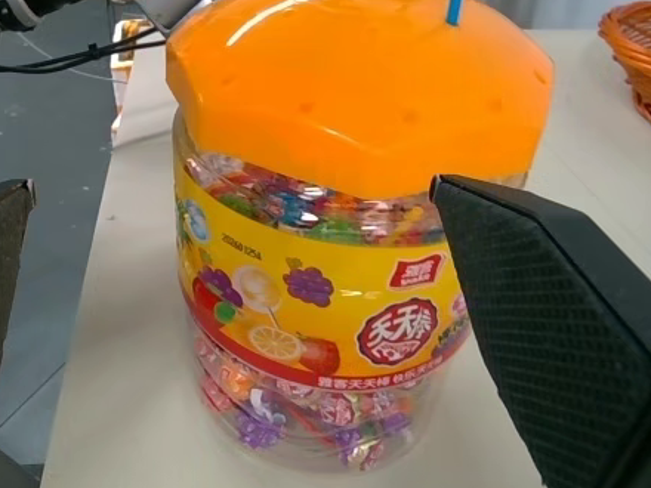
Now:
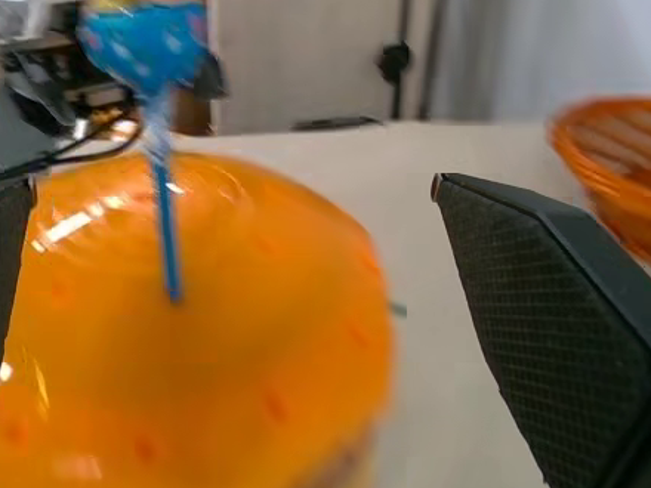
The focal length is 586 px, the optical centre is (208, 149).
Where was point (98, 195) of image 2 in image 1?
[269, 4]
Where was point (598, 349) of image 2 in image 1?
on the gripper
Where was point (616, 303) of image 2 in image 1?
on the gripper
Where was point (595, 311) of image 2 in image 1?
on the gripper
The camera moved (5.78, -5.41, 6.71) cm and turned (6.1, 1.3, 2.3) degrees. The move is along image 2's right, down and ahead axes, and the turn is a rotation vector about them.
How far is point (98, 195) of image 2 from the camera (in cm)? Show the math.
Match in image 1: (269, 4)
Lens distortion: small
Corrected for the turn = (269, 4) rotated by (-6.1, -1.3, -2.3) degrees = (250, 67)
Shift in x = 250 - 98 = 152 px
Pixels from centre = 250 - 208 = 42 px
Depth = (focal length × move right - pixels from centre × move ahead) / shift = (586 × 5.78 - 42 × 6.71) / 152 = (3387.08 - 281.82) / 152 = 3105.26 / 152 = 20.4 cm
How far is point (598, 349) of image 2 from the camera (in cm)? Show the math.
Match in image 1: it moves with the camera, so can't triangulate
Depth ≈ 6.3 cm
